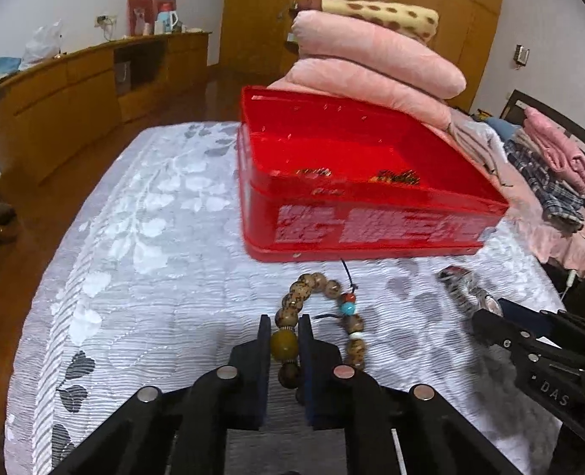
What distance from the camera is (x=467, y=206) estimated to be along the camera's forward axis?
17.3 cm

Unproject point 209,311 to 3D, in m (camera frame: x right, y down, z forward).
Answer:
(-0.048, 0.043, 0.143)

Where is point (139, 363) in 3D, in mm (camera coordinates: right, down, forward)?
(-82, 66, 110)

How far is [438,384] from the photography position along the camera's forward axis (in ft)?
0.418

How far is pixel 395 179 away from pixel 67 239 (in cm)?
32.1

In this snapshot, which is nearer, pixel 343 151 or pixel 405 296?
pixel 405 296

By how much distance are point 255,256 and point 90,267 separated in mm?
122

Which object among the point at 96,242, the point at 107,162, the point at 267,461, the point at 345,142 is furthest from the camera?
the point at 107,162

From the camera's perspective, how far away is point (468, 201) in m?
0.168

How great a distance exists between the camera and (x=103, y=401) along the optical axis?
8.8cm

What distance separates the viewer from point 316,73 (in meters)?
0.780

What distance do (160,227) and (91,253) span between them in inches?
2.35

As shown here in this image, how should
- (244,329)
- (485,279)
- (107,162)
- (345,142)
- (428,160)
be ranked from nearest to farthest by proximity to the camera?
1. (244,329)
2. (485,279)
3. (428,160)
4. (345,142)
5. (107,162)

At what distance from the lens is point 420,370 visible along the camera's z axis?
134mm

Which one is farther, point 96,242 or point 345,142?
point 345,142

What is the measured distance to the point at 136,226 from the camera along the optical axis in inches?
7.05

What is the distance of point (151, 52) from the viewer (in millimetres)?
1464

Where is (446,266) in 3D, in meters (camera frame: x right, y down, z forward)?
(0.141, 0.024, 0.208)

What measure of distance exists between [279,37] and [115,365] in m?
3.850

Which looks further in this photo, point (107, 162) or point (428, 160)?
point (107, 162)

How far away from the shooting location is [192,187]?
22.6 centimetres

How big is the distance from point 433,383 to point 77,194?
4.403 ft
